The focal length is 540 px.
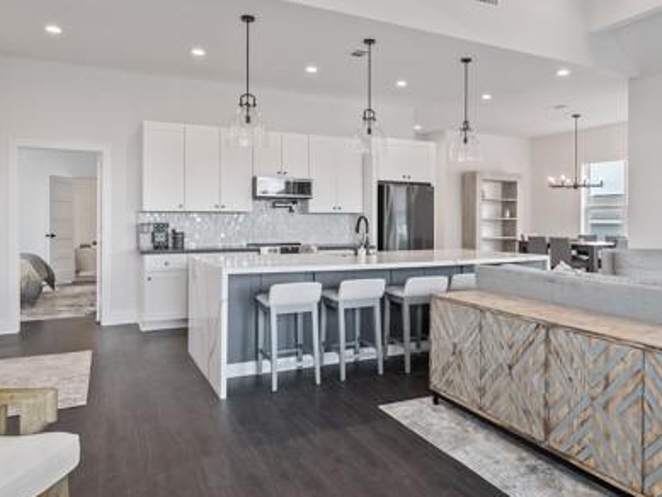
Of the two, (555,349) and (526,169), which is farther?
(526,169)

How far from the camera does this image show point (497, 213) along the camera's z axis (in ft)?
32.7

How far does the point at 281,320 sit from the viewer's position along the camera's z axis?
4519 mm

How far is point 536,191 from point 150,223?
753 centimetres

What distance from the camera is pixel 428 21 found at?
4.51 meters

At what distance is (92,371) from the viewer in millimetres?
4622

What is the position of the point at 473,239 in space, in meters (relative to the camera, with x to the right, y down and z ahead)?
(2.59, -0.17, 9.40)

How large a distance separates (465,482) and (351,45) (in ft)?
13.0

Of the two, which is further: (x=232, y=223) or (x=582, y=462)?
(x=232, y=223)

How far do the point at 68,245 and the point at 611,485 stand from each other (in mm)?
10449

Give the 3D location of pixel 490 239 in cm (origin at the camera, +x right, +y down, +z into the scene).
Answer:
(302, -18, 979)

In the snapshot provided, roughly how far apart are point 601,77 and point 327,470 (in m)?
5.44

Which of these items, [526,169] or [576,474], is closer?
[576,474]

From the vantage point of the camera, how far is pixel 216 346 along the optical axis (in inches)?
159

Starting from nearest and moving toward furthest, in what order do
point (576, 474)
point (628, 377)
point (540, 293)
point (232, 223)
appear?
point (628, 377) → point (576, 474) → point (540, 293) → point (232, 223)

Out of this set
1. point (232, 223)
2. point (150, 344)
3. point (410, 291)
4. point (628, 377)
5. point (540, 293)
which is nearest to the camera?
point (628, 377)

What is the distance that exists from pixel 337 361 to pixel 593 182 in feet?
23.2

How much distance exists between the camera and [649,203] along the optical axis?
5.72m

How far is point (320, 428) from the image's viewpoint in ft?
10.8

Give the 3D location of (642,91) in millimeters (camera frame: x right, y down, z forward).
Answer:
(3577, -1806, 5694)

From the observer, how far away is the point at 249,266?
3.99m

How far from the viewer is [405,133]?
783cm

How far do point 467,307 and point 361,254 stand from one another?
1.82 metres
